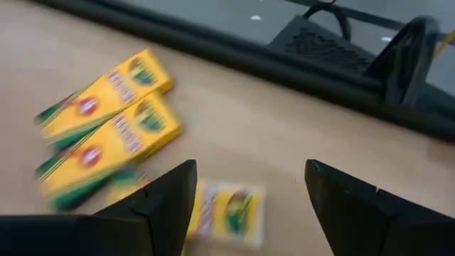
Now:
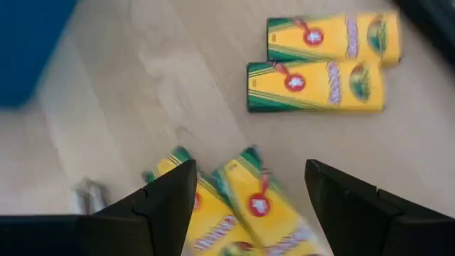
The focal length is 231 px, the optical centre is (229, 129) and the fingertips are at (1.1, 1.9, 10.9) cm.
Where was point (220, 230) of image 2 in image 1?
out of view
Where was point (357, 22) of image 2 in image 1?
[117, 72]
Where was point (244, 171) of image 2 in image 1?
out of view
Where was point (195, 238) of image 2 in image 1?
out of view
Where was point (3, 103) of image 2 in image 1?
out of view
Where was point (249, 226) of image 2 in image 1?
out of view
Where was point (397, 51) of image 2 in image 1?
[165, 75]
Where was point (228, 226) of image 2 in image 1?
out of view
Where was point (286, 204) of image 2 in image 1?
out of view
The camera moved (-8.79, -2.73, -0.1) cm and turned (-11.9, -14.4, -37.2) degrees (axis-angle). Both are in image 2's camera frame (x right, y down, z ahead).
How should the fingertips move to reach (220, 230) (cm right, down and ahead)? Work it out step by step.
In image 1: out of view, so can't triangulate
Estimated depth: about 15.5 cm
Right of the camera = (x - centre x) * depth / focal length = (220 - 229) * 15.5 / 231 = -0.6 cm
Down from the camera = (y - centre y) * depth / focal length = (230 - 129) * 15.5 / 231 = 6.8 cm
From the fingertips = (right, down, depth) - fingertips = (-0.6, 6.8, 15.5) - (1.1, 1.9, 10.9) = (-1.7, 4.9, 4.6) cm
Between the fingers? no
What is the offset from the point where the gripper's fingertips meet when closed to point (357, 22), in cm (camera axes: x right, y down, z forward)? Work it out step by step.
In image 1: (117, 72)
Lens distortion: small
Corrected for the turn = (117, 72) rotated by (11.9, 14.4, 37.2) degrees = (244, -16)
Parallax in x = 244 - 357 = -113 px
Pixels from centre = 244 - 229 = 15 px
Depth = (focal length * move right - pixels from centre * move ahead) / parallax = (231 * (-8.79) - 15 * (-0.1)) / (-113) = (-2030.49 - (-1.5)) / (-113) = -2028.99 / (-113) = 18.0 cm
Right of the camera = (x - centre x) * depth / focal length = (357 - 229) * 18.0 / 231 = 10.0 cm
Down from the camera = (y - centre y) * depth / focal length = (22 - 129) * 18.0 / 231 = -8.3 cm
From the fingertips = (right, down, depth) - fingertips = (10.0, -8.3, 18.0) - (1.1, 1.9, 10.9) = (8.9, -10.2, 7.1) cm
Between the fingers? no
